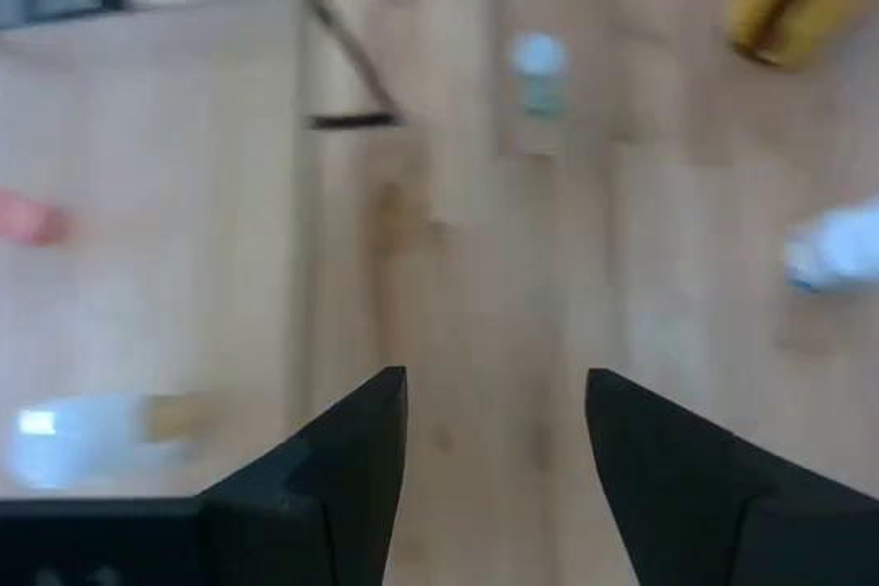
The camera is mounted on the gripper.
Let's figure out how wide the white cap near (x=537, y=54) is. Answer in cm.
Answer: Around 3.1 cm
